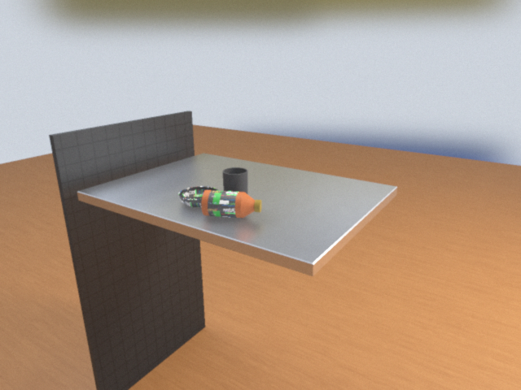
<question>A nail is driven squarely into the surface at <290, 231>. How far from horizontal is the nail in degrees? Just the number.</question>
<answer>90</answer>
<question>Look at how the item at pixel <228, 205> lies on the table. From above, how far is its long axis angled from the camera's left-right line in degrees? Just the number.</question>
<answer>10</answer>
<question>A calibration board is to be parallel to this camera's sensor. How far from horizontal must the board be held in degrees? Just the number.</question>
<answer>70</answer>
